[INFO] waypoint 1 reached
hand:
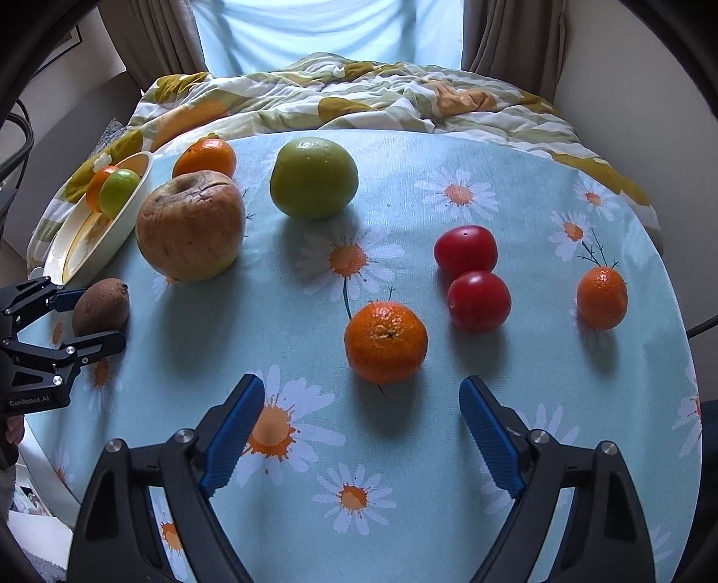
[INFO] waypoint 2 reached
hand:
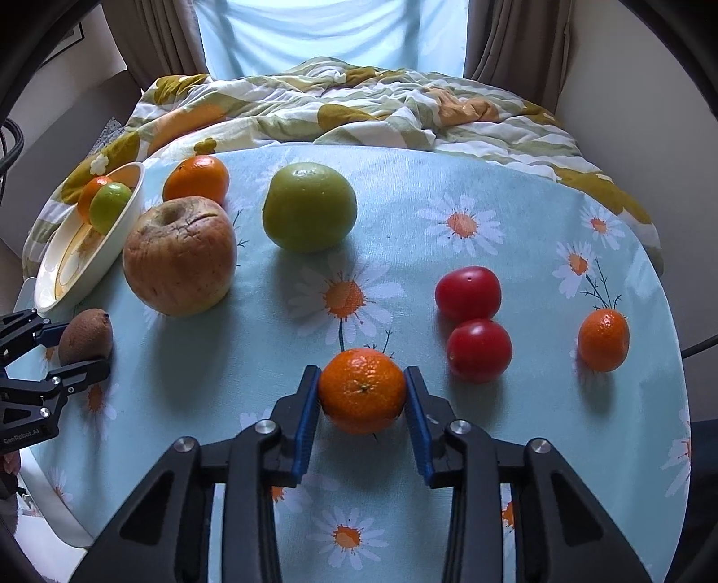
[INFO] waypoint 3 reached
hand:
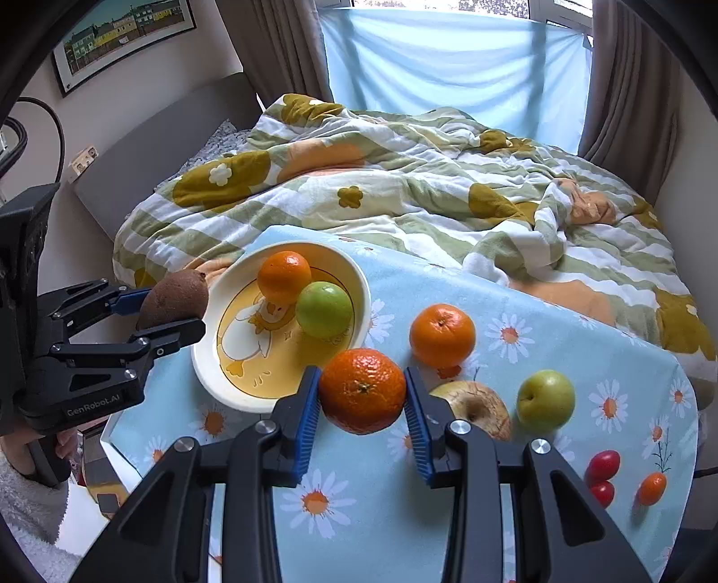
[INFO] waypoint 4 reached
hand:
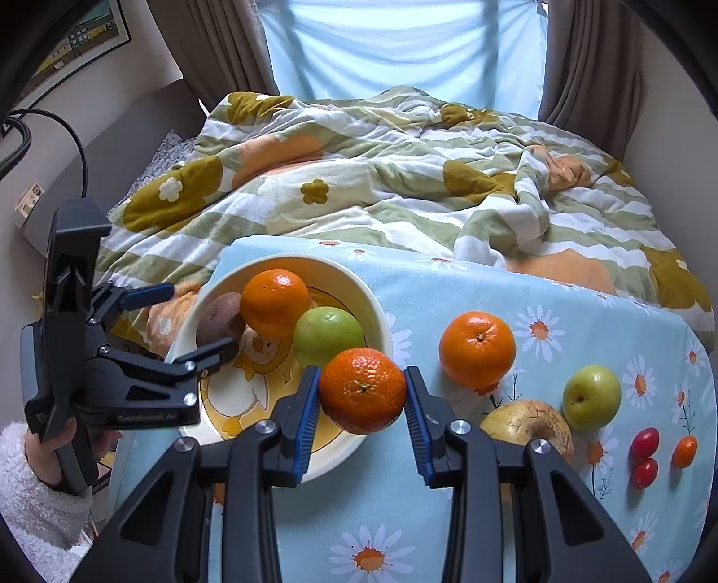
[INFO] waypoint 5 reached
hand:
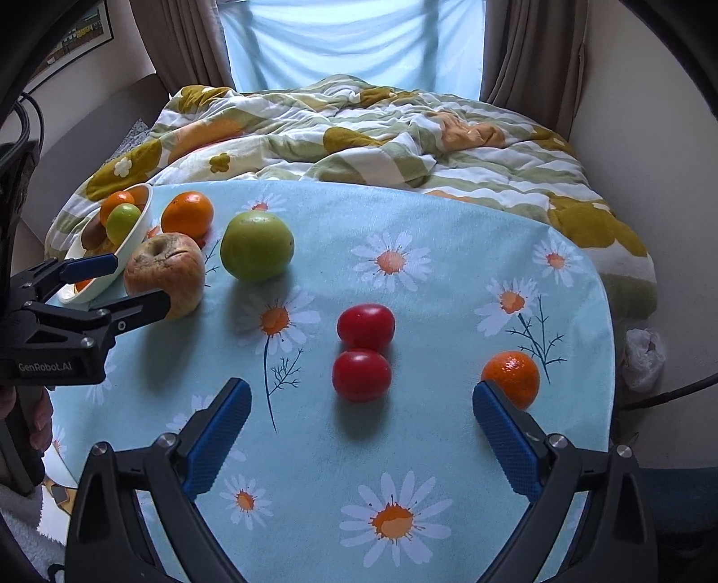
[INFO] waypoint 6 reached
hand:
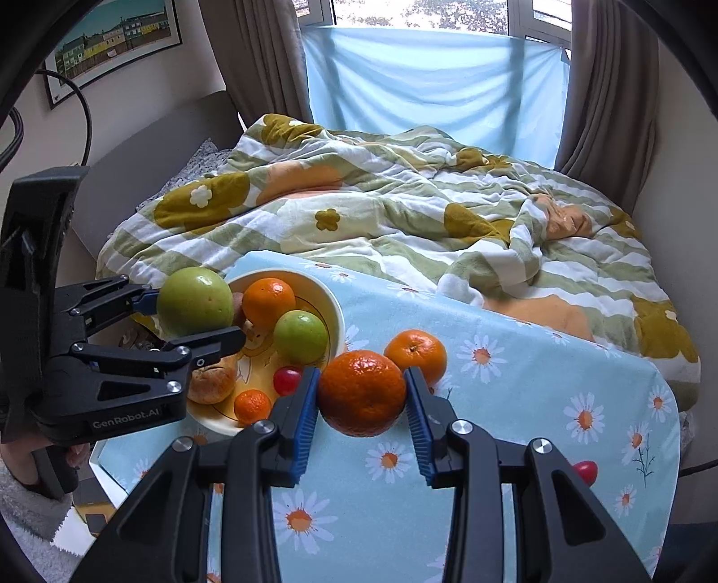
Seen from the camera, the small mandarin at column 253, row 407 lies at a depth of 22.1 centimetres.
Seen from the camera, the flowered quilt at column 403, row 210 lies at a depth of 67.0 centimetres.
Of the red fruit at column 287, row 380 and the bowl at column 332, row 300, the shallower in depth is the red fruit.
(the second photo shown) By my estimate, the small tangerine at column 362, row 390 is 9.6 centimetres from the camera.
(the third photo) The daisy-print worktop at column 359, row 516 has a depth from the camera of 18.0 centimetres.
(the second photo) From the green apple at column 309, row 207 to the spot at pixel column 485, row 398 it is 13.4 centimetres.
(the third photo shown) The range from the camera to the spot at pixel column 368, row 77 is 107.1 centimetres.
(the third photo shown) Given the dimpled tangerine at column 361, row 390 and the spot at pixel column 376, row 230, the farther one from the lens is the spot at pixel column 376, row 230.
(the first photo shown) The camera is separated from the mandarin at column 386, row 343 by 10.5 centimetres.
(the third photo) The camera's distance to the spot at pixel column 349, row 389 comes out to 9.7 centimetres.
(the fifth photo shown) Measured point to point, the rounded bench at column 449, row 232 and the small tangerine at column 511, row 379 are 13.9 centimetres apart.
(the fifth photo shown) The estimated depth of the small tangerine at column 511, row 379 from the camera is 13.0 centimetres.
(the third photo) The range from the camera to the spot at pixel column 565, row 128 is 85.0 centimetres.
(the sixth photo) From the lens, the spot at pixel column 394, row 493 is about 19.8 centimetres away.
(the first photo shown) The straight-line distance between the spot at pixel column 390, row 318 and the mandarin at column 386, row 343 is 1.1 centimetres.
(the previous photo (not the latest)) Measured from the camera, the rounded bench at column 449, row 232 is 22.3 centimetres away.
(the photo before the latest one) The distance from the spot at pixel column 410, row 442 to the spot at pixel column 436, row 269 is 12.7 centimetres.
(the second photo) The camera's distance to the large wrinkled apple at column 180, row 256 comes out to 10.6 centimetres.
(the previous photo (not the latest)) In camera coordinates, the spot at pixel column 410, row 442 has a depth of 14.5 centimetres.
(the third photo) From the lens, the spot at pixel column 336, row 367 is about 10.5 centimetres away.
